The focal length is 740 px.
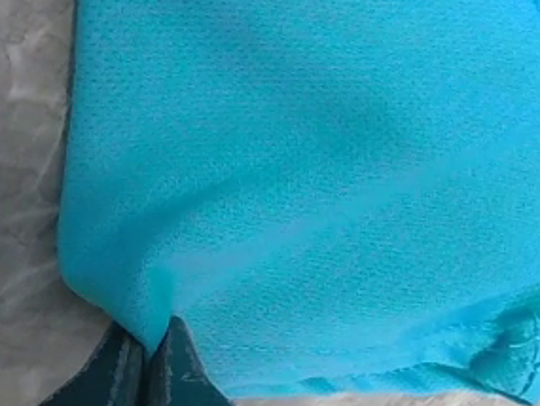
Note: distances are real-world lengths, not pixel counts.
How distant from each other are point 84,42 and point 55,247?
39mm

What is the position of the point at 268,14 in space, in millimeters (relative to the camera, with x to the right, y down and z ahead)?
(-1, -33, 133)

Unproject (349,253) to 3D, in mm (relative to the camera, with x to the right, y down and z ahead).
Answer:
(17, 11, 163)

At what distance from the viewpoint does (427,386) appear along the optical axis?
0.660ft

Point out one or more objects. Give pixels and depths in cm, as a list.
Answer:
- cloth [340,105]: 14.7 cm

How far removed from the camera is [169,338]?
0.409ft

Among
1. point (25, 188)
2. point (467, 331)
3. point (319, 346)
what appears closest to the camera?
point (25, 188)

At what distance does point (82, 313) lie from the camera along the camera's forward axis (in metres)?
0.15

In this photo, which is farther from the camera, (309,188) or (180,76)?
(309,188)

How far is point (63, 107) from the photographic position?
124 mm

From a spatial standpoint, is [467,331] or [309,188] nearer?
[309,188]

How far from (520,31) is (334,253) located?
0.06 meters

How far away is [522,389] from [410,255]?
0.215ft

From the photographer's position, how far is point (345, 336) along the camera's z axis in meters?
0.17

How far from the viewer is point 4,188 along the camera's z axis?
0.413ft

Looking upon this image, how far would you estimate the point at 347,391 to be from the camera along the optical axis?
19.8 centimetres

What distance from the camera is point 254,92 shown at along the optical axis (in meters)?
0.14

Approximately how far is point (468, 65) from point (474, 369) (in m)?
0.09
